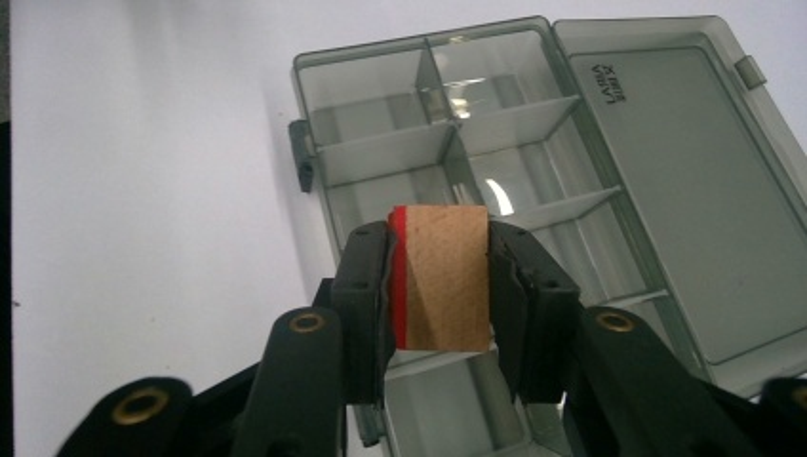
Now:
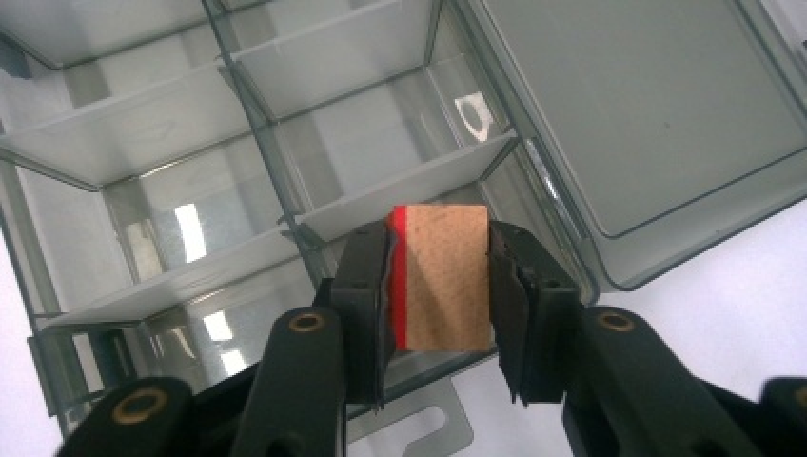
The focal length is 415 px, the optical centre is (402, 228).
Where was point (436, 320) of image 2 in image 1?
moved
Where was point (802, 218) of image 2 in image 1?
out of view
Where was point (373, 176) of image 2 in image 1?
hidden
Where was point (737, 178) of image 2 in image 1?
[791, 327]
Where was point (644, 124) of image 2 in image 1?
[724, 279]
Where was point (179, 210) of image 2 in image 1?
hidden
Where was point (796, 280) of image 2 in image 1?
out of view
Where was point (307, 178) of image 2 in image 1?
hidden
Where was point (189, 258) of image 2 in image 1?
hidden
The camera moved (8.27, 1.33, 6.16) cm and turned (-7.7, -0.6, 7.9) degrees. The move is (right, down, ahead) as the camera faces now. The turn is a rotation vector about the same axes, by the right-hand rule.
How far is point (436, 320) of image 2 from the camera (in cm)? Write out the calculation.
In image 1: it moved, so can't triangulate
Depth by eye ≈ 8.5 cm
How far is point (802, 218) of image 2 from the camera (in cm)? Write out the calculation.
In image 1: out of view, so can't triangulate
Depth by eye ≈ 15.8 cm
